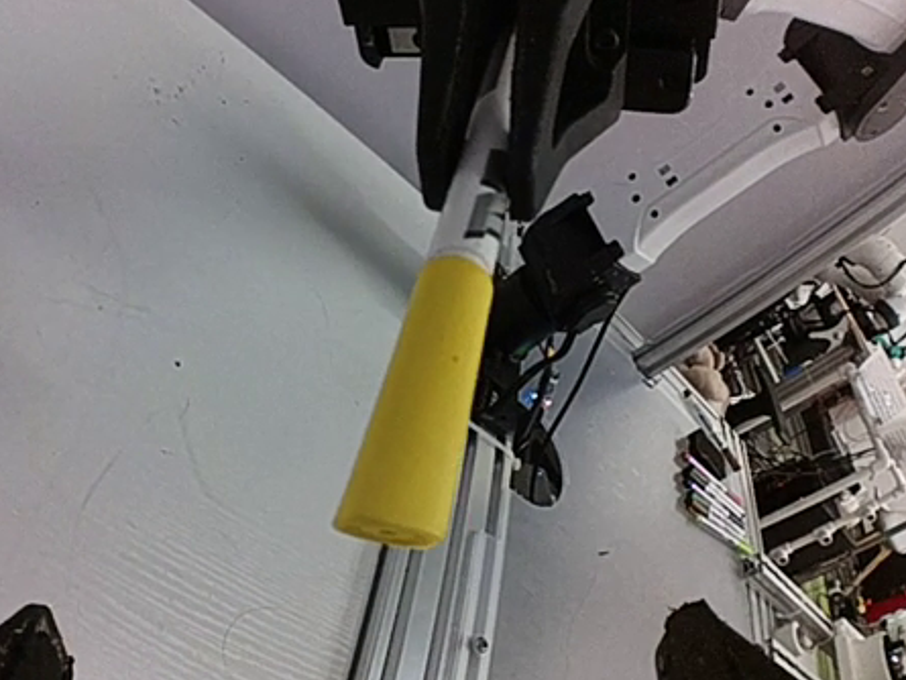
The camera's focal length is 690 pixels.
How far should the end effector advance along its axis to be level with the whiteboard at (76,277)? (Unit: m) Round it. 0.28 meters
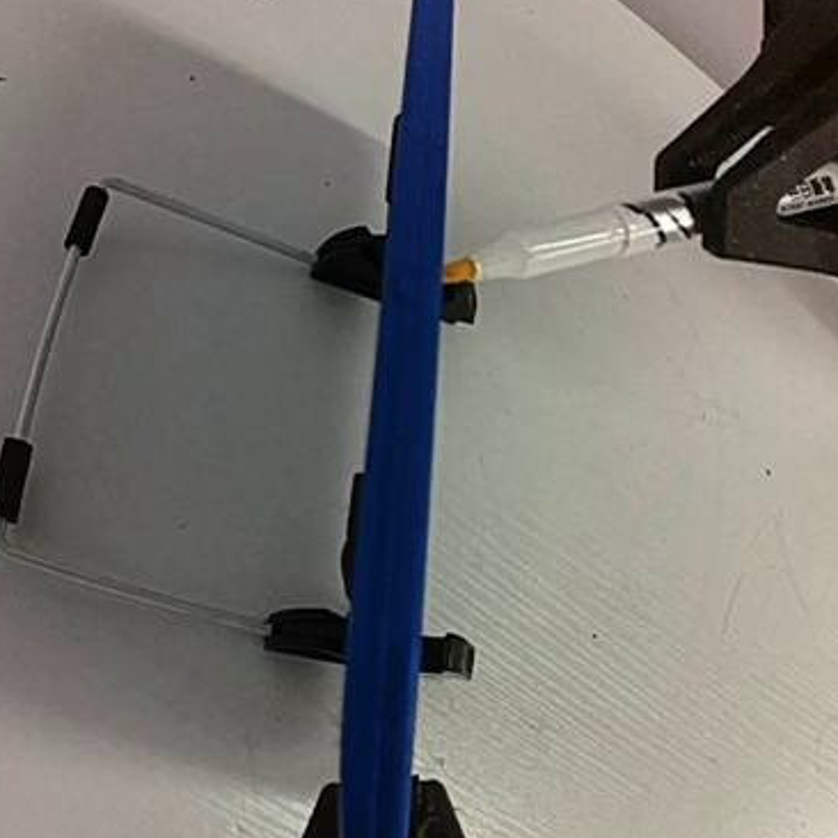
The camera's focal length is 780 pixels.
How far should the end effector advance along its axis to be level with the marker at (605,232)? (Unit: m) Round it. 0.07 meters
